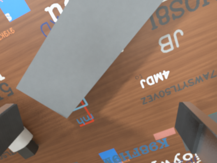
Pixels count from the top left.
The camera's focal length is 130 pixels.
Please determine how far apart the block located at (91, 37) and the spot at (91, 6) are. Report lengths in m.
Approximately 0.017 m.

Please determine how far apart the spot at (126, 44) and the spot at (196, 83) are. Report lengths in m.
Approximately 0.081 m.

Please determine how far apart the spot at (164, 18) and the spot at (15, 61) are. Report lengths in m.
Approximately 0.126 m.

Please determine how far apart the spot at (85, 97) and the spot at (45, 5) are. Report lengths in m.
Approximately 0.080 m.

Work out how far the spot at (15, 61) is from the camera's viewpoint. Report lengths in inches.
Maybe 4.3 in.

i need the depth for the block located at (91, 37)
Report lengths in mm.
Maybe 79 mm.

